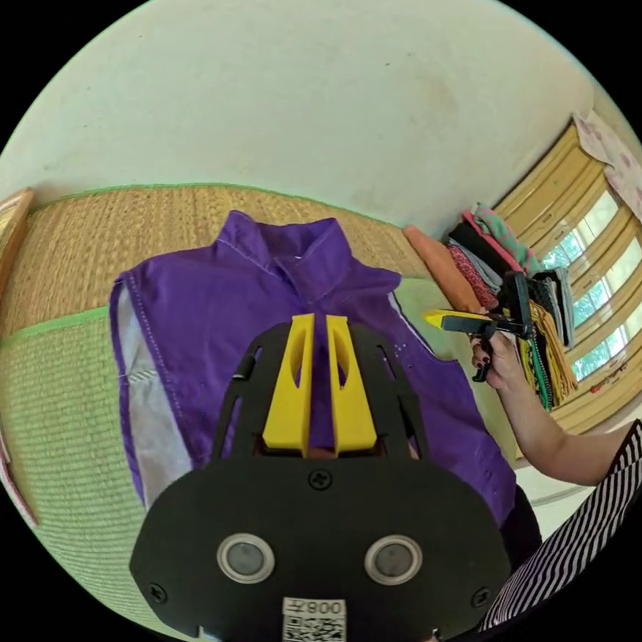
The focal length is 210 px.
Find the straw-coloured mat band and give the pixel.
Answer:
(128, 224)

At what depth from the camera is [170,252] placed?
0.942ft

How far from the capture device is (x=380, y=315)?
0.508 meters

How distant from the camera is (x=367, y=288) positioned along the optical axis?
20.65 inches

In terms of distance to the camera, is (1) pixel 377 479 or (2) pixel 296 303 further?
(2) pixel 296 303

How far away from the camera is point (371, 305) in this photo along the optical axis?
506mm

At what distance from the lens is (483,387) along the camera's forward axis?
2.104ft

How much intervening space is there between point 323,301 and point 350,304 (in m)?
0.073

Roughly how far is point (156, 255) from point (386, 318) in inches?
20.42

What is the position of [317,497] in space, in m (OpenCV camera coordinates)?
(-0.001, 0.047, 0.043)

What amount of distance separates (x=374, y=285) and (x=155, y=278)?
1.610 ft

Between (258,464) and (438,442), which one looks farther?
(438,442)

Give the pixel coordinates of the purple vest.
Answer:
(273, 318)

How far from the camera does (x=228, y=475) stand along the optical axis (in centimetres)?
4.5

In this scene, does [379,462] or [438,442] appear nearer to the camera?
[379,462]

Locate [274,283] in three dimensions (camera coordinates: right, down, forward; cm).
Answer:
(-8.4, -6.8, 36.5)

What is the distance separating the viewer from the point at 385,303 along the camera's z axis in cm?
54.9

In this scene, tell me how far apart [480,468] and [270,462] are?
0.733 metres

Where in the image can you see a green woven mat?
[54, 406]

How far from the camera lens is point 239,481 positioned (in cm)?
4.5

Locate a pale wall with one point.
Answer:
(318, 92)
